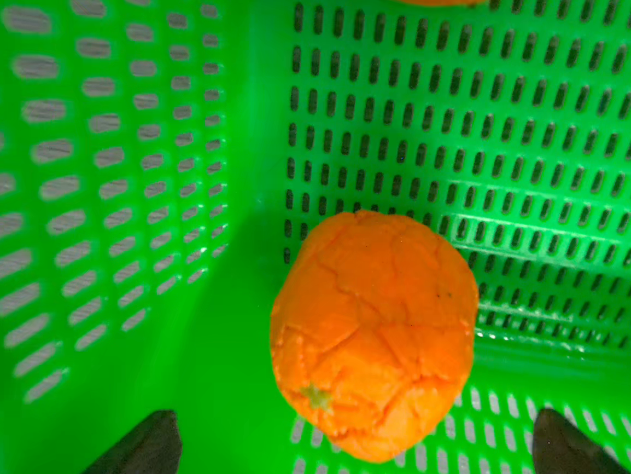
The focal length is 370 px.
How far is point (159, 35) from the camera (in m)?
0.09
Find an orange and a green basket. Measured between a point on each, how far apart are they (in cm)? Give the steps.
Orange: at (374, 312), depth: about 8.8 cm
Green basket: at (108, 95), depth: about 8.0 cm
Gap across the image: about 7.5 cm
Depth gap = 8.8 - 8.0 = 0.8 cm
Total distance = sqrt(gap across the image^2 + depth gap^2) = sqrt(7.5^2 + 0.8^2) = 7.5 cm
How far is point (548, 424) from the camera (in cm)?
8.8
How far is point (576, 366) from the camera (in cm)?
14.7
